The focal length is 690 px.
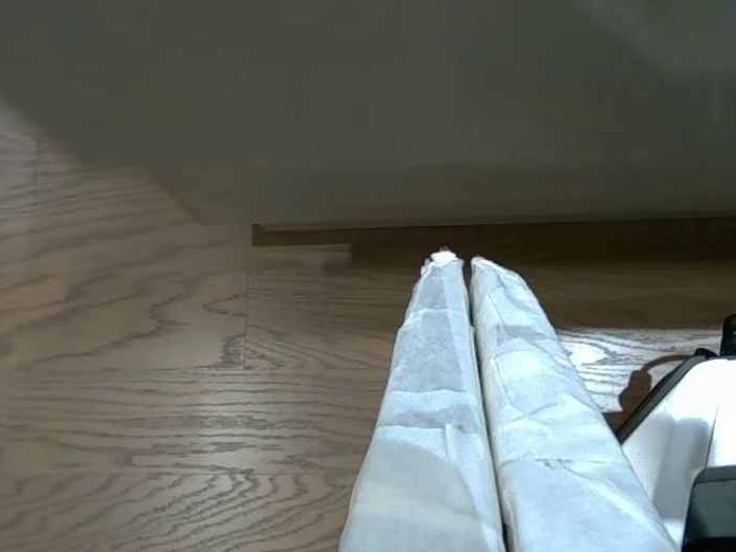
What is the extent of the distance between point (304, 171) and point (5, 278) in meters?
0.489

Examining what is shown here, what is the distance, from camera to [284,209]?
847mm

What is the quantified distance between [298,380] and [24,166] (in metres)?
0.503

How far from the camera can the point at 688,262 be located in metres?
0.865

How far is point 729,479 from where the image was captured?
55.2 cm

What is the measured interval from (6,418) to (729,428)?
2.767ft

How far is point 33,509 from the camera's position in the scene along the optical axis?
0.864 m

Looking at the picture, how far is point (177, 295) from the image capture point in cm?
92.4

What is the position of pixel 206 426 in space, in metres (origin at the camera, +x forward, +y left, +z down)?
(0.870, 0.200, 0.190)

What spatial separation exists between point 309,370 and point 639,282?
17.14 inches

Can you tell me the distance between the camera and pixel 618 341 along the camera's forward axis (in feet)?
2.781

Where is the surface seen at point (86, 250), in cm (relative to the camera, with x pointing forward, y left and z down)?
(95.7, 37.8, -3.4)

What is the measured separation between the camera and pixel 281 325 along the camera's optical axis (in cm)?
89.8

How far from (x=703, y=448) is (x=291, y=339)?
50.8 cm

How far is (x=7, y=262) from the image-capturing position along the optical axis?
0.963m

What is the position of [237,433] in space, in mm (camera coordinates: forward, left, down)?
(863, 161, 197)

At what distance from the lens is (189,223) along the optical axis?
37.45 inches

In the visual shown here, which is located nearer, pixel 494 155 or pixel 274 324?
pixel 494 155

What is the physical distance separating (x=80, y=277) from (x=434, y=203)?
48.6cm

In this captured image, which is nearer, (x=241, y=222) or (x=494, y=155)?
(x=494, y=155)
